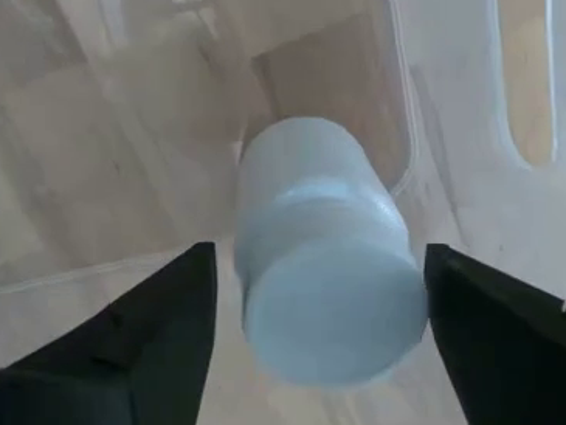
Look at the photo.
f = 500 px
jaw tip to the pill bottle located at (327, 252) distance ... 0.8 in
